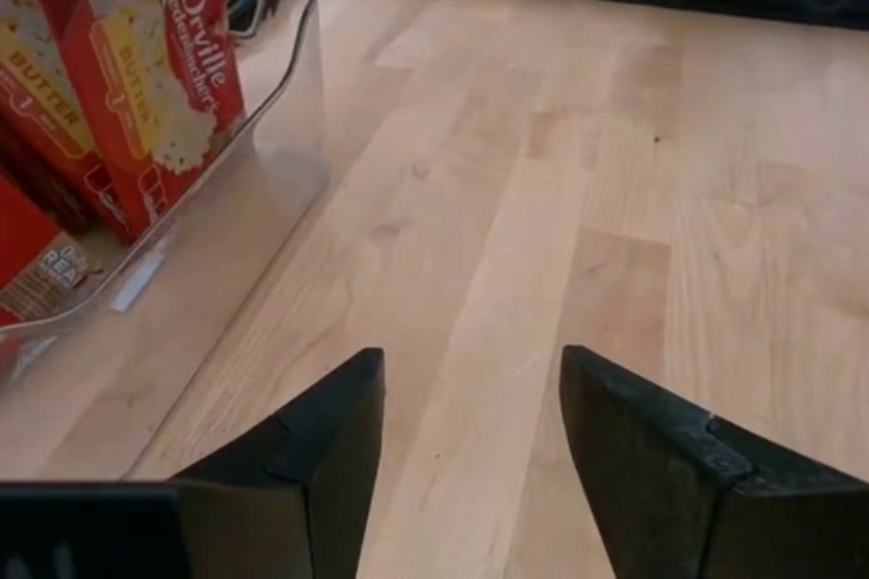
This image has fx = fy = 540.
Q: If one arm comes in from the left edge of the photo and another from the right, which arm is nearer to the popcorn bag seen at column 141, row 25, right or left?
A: Left.
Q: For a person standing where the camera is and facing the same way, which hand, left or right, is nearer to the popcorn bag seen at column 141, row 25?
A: Left.
